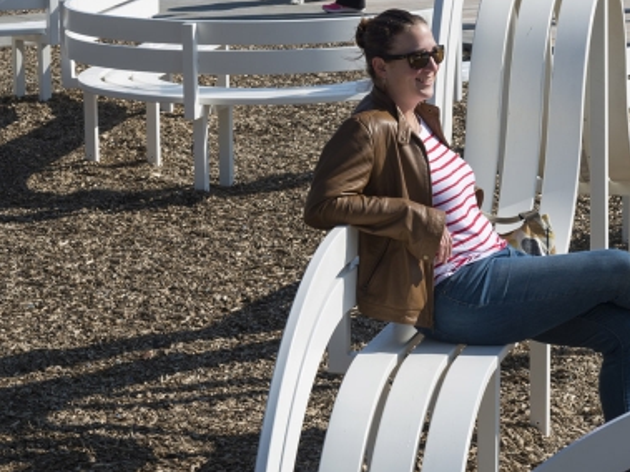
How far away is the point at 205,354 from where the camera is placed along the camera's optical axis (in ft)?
21.8

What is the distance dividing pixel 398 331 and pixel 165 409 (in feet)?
3.57

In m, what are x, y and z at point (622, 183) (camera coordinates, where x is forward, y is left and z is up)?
(6.79, -1.02, 0.17)

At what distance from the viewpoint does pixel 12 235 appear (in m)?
8.20

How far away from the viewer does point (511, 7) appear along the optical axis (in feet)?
19.6

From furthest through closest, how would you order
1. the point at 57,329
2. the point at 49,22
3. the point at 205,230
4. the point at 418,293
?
1. the point at 49,22
2. the point at 205,230
3. the point at 57,329
4. the point at 418,293

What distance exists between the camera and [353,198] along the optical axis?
16.7 ft

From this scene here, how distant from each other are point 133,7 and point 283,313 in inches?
150

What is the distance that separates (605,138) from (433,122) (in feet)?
2.79

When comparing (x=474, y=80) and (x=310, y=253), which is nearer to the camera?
(x=474, y=80)

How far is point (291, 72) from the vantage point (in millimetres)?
8753

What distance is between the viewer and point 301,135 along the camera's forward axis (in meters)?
9.93

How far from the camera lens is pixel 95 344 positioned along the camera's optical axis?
6737 mm

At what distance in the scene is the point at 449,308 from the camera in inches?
203

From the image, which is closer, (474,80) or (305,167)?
(474,80)

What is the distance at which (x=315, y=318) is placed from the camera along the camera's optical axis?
4.85 metres

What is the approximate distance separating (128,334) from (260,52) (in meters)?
2.32

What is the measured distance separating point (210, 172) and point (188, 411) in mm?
3389

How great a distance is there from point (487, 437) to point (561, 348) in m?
1.73

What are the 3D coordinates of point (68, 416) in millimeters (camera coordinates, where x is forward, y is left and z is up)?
(6028, 722, -529)

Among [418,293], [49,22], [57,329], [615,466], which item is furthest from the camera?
[49,22]

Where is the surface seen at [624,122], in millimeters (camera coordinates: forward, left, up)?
(6593, -997, 367)

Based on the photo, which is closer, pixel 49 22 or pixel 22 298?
pixel 22 298
